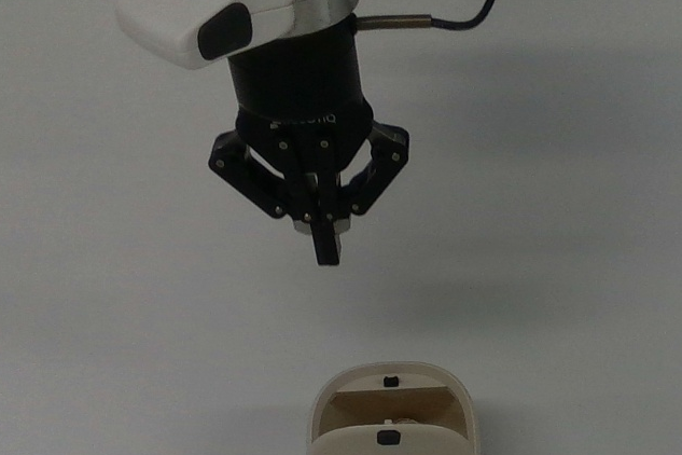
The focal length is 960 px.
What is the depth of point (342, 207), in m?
0.64
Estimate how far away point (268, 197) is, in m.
0.63
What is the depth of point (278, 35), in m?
0.53
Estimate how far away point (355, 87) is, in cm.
57.3
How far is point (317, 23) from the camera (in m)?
0.52
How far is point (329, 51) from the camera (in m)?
0.54
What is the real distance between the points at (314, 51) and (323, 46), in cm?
0.6
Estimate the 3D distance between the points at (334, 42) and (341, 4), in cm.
2.4
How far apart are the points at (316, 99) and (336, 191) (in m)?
0.08
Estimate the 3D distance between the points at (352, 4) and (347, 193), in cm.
13.6
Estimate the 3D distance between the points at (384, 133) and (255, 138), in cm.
8.0
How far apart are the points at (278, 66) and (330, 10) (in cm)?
4.4
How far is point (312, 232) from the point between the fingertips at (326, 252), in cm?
2.9
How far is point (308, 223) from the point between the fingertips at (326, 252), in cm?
3.7
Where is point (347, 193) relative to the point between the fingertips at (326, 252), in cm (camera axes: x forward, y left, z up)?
-4.0, -1.9, 3.6
